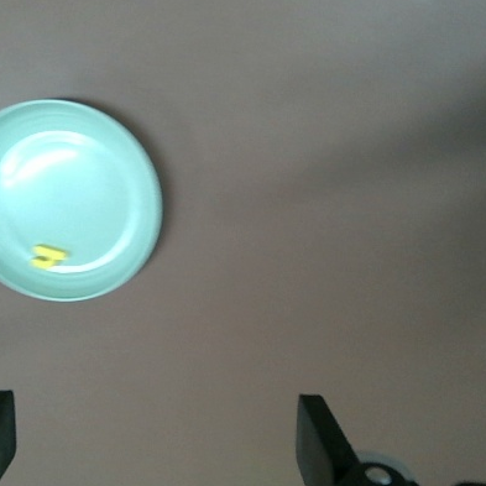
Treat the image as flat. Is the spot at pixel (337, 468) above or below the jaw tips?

below

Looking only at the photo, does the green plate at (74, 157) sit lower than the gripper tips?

no

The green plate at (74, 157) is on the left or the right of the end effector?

left

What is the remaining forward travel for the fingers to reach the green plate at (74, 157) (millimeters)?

319 millimeters

